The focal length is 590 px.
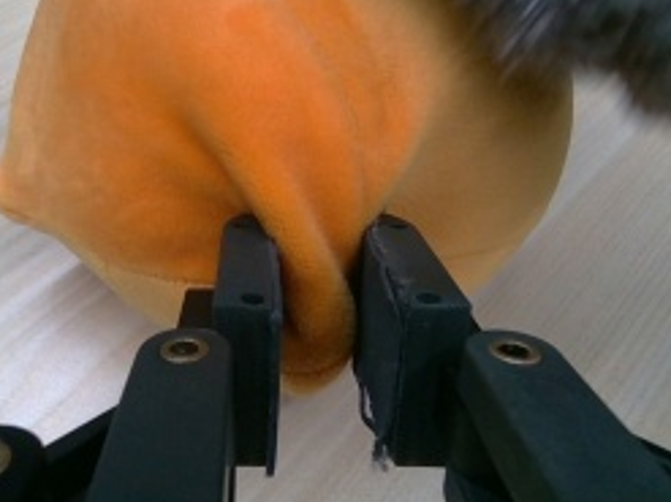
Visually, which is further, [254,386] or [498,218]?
[498,218]

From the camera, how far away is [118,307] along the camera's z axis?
0.573 feet

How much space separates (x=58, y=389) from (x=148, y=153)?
0.101 m

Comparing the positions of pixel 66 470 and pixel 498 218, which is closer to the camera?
pixel 66 470

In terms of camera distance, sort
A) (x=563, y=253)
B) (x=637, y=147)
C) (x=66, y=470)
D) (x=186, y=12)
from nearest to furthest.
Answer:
(x=66, y=470), (x=186, y=12), (x=563, y=253), (x=637, y=147)

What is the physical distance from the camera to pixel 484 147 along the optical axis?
101mm

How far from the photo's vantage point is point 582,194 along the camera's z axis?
0.223 m

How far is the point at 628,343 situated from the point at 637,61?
0.112 metres

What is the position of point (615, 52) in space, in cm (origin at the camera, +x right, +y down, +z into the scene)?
(4.3, -3.1, 9.6)

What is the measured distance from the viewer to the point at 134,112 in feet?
0.286

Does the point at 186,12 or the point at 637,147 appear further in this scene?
the point at 637,147

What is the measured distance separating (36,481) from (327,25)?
6.9 cm

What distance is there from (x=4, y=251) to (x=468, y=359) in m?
0.165

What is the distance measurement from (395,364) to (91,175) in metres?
0.059

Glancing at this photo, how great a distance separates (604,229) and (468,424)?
0.533 feet

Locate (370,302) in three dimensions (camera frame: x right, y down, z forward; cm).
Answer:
(0.5, 0.8, 8.8)

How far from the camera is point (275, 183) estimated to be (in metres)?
0.082

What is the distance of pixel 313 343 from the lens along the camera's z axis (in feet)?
0.303

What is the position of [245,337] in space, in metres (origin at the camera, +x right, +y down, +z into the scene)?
(-0.011, 0.011, 0.073)

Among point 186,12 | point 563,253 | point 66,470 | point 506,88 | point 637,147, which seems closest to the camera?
point 66,470

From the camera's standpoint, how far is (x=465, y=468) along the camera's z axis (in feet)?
0.245

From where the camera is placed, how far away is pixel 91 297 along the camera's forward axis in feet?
0.576

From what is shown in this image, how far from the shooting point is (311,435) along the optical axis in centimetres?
16.3
